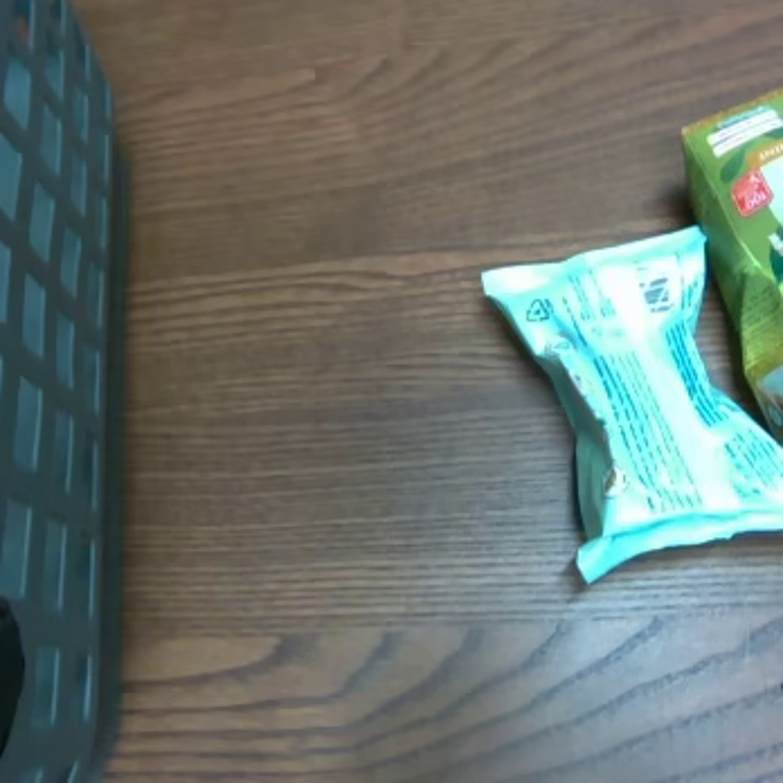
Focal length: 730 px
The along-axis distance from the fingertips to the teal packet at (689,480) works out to 12.8 centimeters.
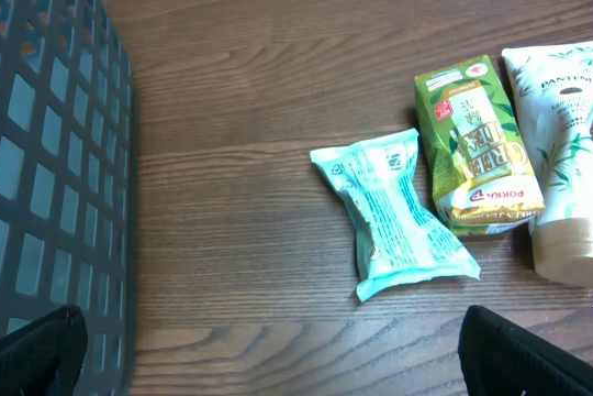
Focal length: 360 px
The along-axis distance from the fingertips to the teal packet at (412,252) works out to 12.9 centimeters.
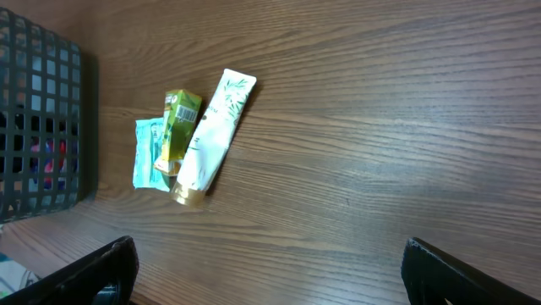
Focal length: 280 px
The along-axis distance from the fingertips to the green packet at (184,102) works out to 34.1 centimeters.
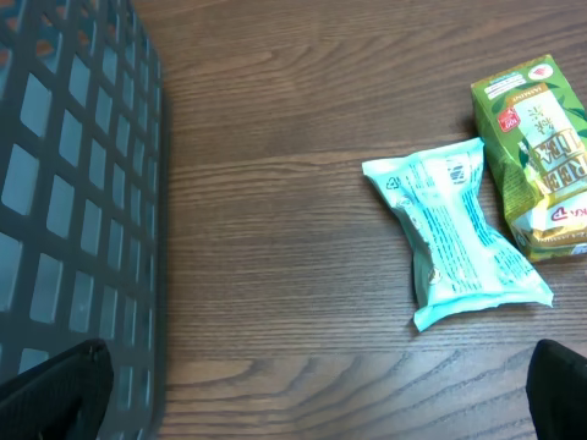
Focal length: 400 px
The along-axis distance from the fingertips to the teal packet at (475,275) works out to 12.8 centimeters.
